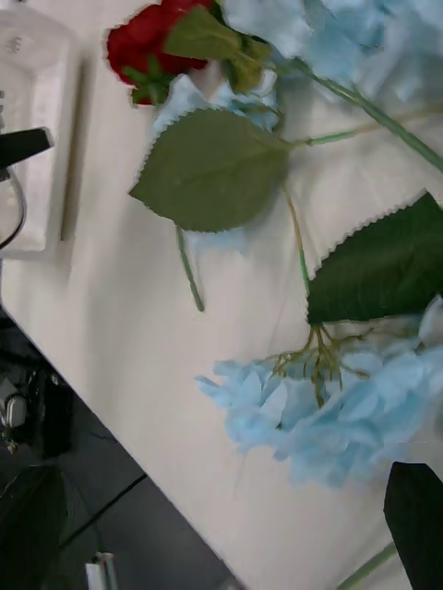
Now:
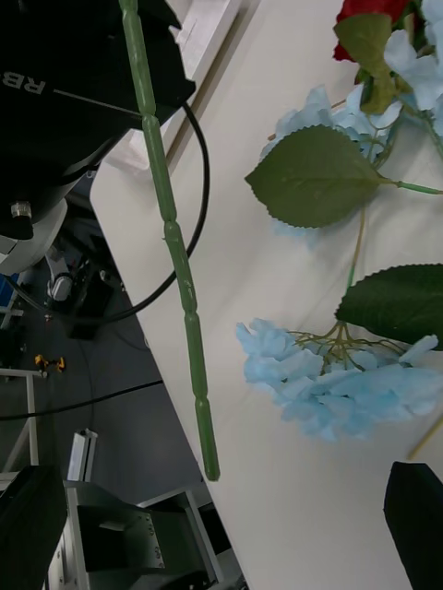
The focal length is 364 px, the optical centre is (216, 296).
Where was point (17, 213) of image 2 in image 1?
out of view
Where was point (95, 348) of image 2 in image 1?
[75, 458]
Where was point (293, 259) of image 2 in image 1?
[230, 276]
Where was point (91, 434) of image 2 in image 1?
[105, 556]
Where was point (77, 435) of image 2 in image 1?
[88, 565]
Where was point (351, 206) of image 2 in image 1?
[268, 188]
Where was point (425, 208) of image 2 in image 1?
[351, 157]
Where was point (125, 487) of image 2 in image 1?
out of view
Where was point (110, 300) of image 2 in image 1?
[73, 402]
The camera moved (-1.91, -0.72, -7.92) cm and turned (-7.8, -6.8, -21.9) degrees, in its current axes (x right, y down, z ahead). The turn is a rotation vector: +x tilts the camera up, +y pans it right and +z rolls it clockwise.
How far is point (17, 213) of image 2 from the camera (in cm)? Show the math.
Same point in image 1: out of view, so can't triangulate
Estimated depth ≈ 20.2 cm
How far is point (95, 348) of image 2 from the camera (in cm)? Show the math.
Same point in image 1: (75, 458)
Lens distortion: small
With the camera's turn undone = (75, 458) rotated by (7.8, 6.8, 21.9) degrees = (90, 347)
Shift in x = 90 − 95 = -5 px, too small to triangulate
Estimated depth ≈ 260.7 cm
